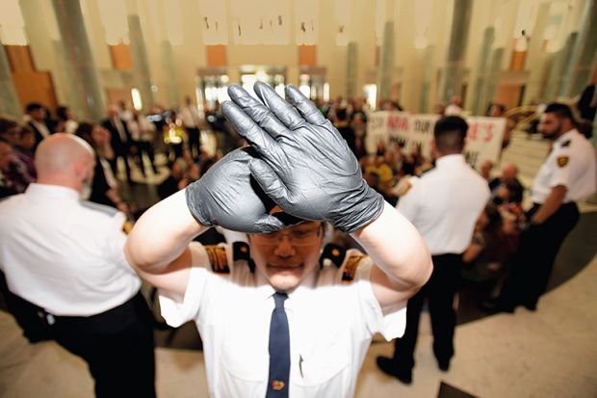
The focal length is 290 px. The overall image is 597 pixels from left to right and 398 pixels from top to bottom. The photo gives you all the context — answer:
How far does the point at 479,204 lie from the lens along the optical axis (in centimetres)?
190

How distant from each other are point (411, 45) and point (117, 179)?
11867mm

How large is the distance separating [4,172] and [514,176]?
528 centimetres

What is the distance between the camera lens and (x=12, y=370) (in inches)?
89.7

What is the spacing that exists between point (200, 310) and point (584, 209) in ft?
20.8

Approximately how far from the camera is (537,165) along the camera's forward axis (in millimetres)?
7137

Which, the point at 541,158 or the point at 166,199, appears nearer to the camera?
the point at 166,199

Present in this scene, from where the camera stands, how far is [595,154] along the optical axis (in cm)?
229

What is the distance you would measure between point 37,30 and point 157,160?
13.0 feet

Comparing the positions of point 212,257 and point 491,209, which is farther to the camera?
point 491,209

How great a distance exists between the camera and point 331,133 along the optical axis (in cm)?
63

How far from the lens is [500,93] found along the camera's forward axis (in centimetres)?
1317

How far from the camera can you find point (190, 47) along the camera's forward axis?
40.6ft

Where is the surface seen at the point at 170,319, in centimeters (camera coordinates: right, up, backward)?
(-43, -41, -98)

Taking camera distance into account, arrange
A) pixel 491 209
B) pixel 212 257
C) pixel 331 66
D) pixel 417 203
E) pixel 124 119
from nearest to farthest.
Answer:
pixel 212 257, pixel 417 203, pixel 491 209, pixel 124 119, pixel 331 66

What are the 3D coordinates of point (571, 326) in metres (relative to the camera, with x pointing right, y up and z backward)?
(2.35, -1.09, -2.48)

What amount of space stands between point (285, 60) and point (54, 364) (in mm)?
13474

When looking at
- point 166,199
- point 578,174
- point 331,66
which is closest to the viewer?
point 166,199

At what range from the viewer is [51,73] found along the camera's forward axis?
843 centimetres

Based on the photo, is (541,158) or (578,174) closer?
(578,174)

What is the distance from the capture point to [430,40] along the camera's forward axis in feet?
36.7

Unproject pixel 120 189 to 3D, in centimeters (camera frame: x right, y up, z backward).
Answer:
(-383, 21, -621)

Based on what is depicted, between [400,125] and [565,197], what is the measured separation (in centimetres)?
341
